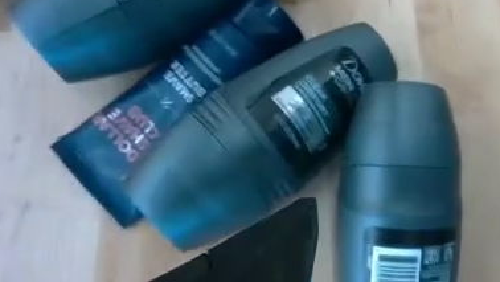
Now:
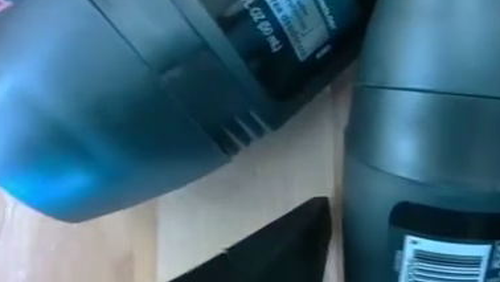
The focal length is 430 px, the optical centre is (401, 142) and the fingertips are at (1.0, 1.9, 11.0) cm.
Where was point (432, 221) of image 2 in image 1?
[386, 236]
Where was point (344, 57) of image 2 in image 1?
[335, 149]
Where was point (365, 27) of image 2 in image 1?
[346, 133]
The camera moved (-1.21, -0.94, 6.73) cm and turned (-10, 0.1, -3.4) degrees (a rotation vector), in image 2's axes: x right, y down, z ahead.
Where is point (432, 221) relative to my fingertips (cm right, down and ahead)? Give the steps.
In image 1: (386, 236)
Lens distortion: small
Corrected for the turn = (386, 236) rotated by (10, -0.1, 3.4) degrees = (382, 159)
Shift in y = 159 − 221 = -62 px
Pixels from centre = 159 − 142 = 17 px
Depth = (focal length × move down − pixels from centre × move ahead) / shift = (430 × (-0.94) − 17 × 6.73) / (-62) = (-404.2 − 114.41) / (-62) = -518.61 / (-62) = 8.4 cm
Right of the camera = (x − centre x) × depth / focal length = (432 − 401) × 8.4 / 430 = 0.6 cm
Down from the camera = (y − centre y) × depth / focal length = (221 − 142) × 8.4 / 430 = 1.5 cm
From the fingertips = (right, down, depth) − fingertips = (0.6, 1.5, 8.4) − (1.0, 1.9, 11.0) = (-0.4, -0.4, -2.6) cm
Would closing now pinch that exact spot? maybe
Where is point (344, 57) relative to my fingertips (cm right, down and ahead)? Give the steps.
In image 1: (335, 149)
Lens distortion: small, but there's too little parallax to triangulate reliably
Depth by eye ≈ 9.1 cm
Right of the camera = (x − centre x) × depth / focal length = (344 − 401) × 9.1 / 430 = -1.2 cm
Down from the camera = (y − centre y) × depth / focal length = (57 − 142) × 9.1 / 430 = -1.8 cm
From the fingertips = (right, down, depth) − fingertips = (-1.2, -1.8, 9.1) − (1.0, 1.9, 11.0) = (-2.2, -3.7, -1.9) cm
Would closing now pinch that exact spot? no
